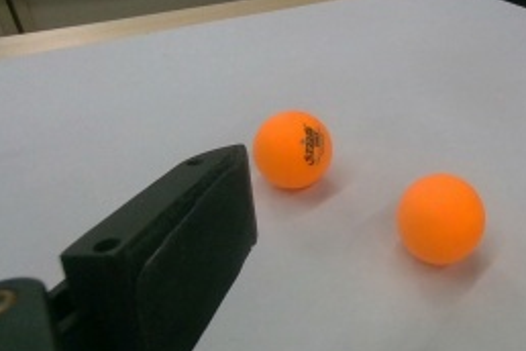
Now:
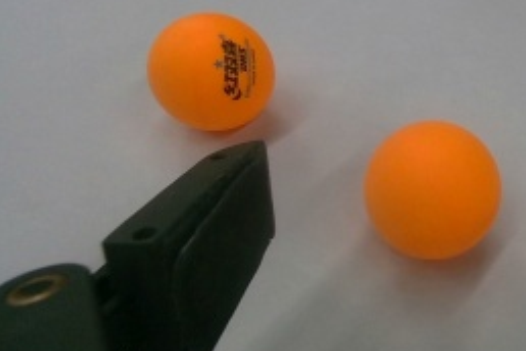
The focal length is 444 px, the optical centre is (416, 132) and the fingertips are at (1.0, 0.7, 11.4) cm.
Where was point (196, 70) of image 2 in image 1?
[287, 145]
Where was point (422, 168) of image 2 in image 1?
[434, 199]
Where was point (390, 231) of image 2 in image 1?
[413, 241]
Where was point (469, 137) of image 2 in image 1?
[464, 183]
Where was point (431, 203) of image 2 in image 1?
[439, 219]
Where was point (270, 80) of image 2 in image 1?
[329, 155]
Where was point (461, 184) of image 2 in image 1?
[458, 208]
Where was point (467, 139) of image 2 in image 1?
[462, 183]
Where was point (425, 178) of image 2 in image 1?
[436, 204]
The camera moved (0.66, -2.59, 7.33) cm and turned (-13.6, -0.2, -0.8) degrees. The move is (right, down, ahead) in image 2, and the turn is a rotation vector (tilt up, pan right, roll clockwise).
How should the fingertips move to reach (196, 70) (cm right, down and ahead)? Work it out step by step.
Same point in image 1: (287, 145)
Lens distortion: small
Corrected for the turn = (287, 145) rotated by (13.6, 0.2, 0.8) degrees = (286, 36)
Disparity in x = 286 - 196 = 90 px
Pixels from centre = 286 - 416 = -130 px
Depth = (focal length * move right - pixels from centre * move ahead) / disparity = (444 * 0.66 - (-130) * 7.33) / 90 = (293.04 - (-952.9)) / 90 = 1245.94 / 90 = 13.8 cm
Right of the camera = (x - centre x) * depth / focal length = (196 - 416) * 13.8 / 444 = -6.8 cm
Down from the camera = (y - centre y) * depth / focal length = (70 - 132) * 13.8 / 444 = -1.9 cm
From the fingertips = (right, down, depth) - fingertips = (-6.8, -1.9, 13.8) - (1.0, 0.7, 11.4) = (-7.8, -2.6, 2.4) cm
Between the fingers? no
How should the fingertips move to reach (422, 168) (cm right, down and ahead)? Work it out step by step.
Same point in image 1: (434, 199)
Lens distortion: small
Corrected for the turn = (434, 199) rotated by (13.6, 0.2, 0.8) degrees = (435, 93)
Disparity in y = 93 - 168 = -75 px
Pixels from centre = 93 - 132 = -39 px
Depth = (focal length * move down - pixels from centre * move ahead) / disparity = (444 * (-2.59) - (-39) * 7.33) / (-75) = (-1149.96 - (-285.87)) / (-75) = -864.09 / (-75) = 11.5 cm
Right of the camera = (x - centre x) * depth / focal length = (422 - 416) * 11.5 / 444 = 0.2 cm
Down from the camera = (y - centre y) * depth / focal length = (168 - 132) * 11.5 / 444 = 0.9 cm
From the fingertips = (right, down, depth) - fingertips = (0.2, 0.9, 11.5) - (1.0, 0.7, 11.4) = (-0.8, 0.2, 0.1) cm
Between the fingers? yes
